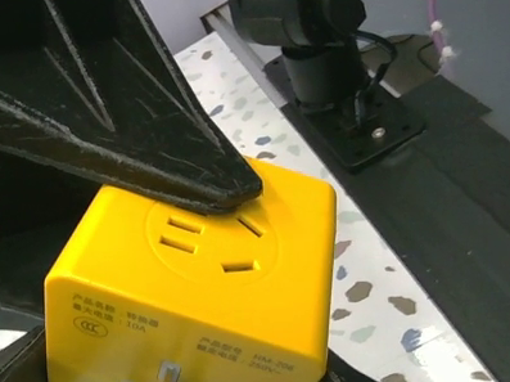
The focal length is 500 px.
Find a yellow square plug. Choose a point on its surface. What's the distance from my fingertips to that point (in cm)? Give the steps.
Where the fingertips would meet: pixel (170, 337), depth: about 14.8 cm
Yellow square plug: pixel (185, 318), depth: about 9.8 cm
Forward = object depth - fingertip depth = 9.8 - 14.8 = -5.0 cm
Right of the fingertips: about 0.6 cm
Down from the fingertips: about -1.2 cm
Distance = sqrt(forward^2 + right^2 + down^2) = sqrt((-5.0)^2 + 0.6^2 + (-1.2)^2) = 5.2 cm
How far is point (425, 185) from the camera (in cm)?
36.6
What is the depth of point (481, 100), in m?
0.389
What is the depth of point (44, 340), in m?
0.123
